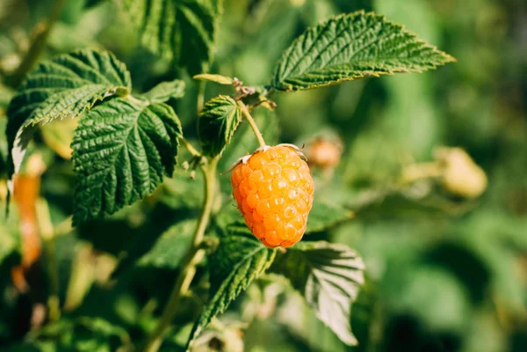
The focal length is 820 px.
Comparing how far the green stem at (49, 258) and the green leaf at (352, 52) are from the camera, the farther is the green stem.
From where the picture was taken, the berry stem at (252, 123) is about 7.4 inches away.
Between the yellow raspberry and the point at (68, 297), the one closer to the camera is the yellow raspberry.
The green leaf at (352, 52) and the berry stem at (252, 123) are 1.3 inches apart.
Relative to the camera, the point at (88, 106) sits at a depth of 7.3 inches.
